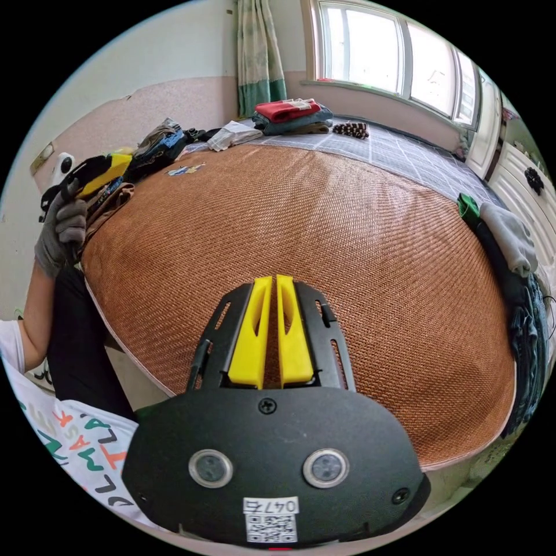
Q1. Which of the spot at (405, 394) and the spot at (132, 282) is at the front, depth-wise?
A1. spot at (405, 394)

Q2. I'm trying to tell which is farther from the camera, the spot at (278, 233) or the spot at (249, 182).
A2. spot at (249, 182)

Q3. From this vantage point, how far off is the spot at (219, 229) (mm)? Just the number.
A3. 285

Q4. How far away does the spot at (252, 150) sit from the point where this was shot (mm)? Just the number.
A4. 520

Q5. What's the range from the camera to the spot at (168, 280) (mm)? Just the number.
A5. 230

